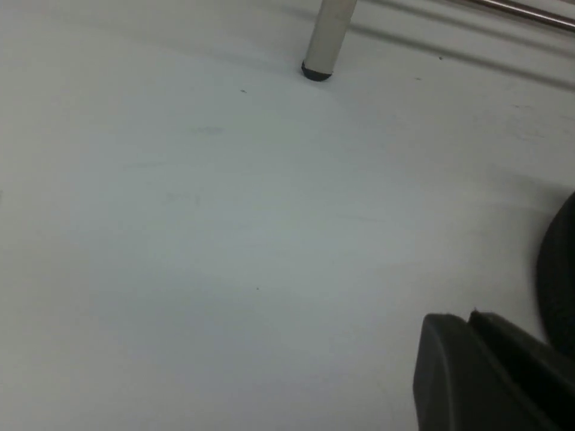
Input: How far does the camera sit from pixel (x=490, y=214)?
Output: 12.9 inches
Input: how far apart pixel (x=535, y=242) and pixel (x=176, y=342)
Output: 8.5 inches
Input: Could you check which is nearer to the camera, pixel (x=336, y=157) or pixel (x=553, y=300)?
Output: pixel (x=553, y=300)
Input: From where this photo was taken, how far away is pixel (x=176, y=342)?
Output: 8.6 inches
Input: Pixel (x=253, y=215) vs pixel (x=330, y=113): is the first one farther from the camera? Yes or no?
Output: no
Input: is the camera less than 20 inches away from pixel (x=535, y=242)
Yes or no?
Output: yes
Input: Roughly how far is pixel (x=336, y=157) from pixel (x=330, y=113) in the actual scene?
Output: 1.7 inches
